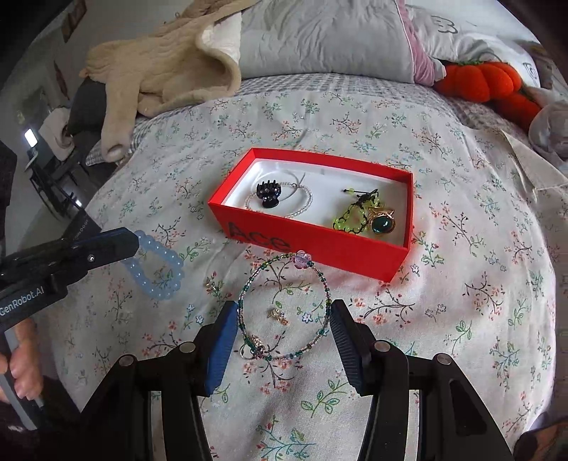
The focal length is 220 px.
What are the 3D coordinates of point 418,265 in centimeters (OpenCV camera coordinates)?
(12.6, 1.5, 18.1)

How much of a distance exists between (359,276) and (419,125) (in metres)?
0.328

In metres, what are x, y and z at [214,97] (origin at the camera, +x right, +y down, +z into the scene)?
(-0.173, -0.378, 0.425)

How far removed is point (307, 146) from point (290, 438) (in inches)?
14.48

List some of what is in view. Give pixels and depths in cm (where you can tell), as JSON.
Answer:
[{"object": "green-stoned gold ring", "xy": [381, 223]}, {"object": "floral bedspread", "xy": [461, 283], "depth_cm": 16.0}, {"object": "grey pillow", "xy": [319, 39]}, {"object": "pale blue bead bracelet", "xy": [156, 267]}, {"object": "thin seed-bead bracelet", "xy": [284, 305]}, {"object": "beige blanket", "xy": [167, 67]}]

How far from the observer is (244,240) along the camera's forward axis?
229 mm

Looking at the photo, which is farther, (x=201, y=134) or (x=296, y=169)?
(x=201, y=134)

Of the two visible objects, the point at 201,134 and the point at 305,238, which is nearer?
the point at 305,238

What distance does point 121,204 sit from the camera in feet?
1.113

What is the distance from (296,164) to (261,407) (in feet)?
0.765

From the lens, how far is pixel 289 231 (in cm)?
17.8

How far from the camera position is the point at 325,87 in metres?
0.403

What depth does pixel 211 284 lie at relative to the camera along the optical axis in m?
0.217

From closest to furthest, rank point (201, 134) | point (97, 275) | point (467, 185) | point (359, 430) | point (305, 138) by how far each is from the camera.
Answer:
point (359, 430) → point (467, 185) → point (97, 275) → point (305, 138) → point (201, 134)

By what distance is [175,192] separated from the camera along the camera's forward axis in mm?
318

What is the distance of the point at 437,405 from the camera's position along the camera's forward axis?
4.4 cm

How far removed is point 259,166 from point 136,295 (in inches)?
8.62

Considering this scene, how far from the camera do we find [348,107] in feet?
1.118
